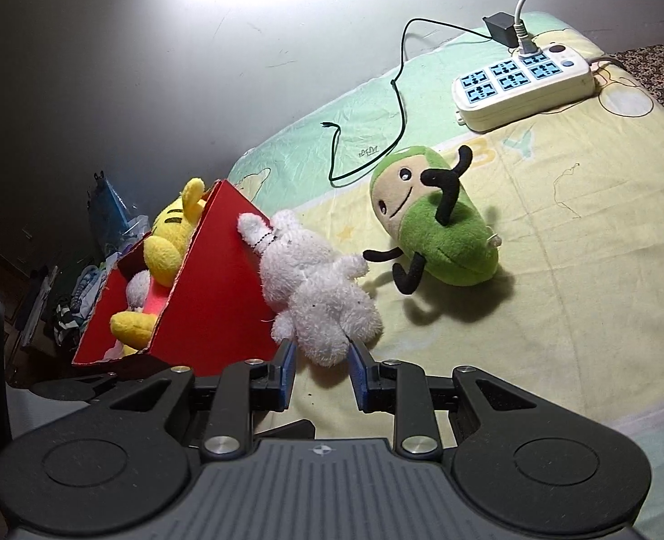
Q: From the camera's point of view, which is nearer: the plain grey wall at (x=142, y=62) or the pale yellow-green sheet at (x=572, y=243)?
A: Pretty sure it's the pale yellow-green sheet.
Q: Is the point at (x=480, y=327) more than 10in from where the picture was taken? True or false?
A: False
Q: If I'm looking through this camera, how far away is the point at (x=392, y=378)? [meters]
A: I'd estimate 0.098m.
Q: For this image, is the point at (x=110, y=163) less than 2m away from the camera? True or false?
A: True
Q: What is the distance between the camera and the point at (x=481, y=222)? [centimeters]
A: 20.9cm from the camera.
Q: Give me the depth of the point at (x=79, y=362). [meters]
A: I'd say 0.363m.
